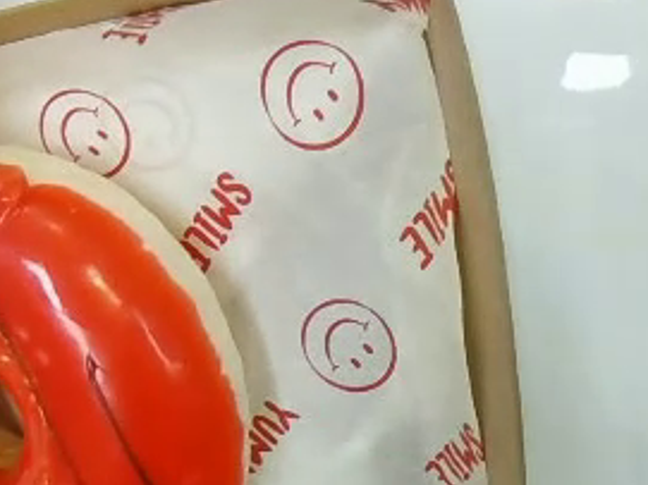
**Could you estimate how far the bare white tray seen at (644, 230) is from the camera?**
5.3 in.

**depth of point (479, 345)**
5.4 in.

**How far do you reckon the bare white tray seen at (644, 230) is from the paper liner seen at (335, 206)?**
2.0 in.

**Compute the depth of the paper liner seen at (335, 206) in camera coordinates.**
5.7 in.

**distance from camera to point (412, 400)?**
5.9 in.

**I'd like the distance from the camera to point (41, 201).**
5.1 in.

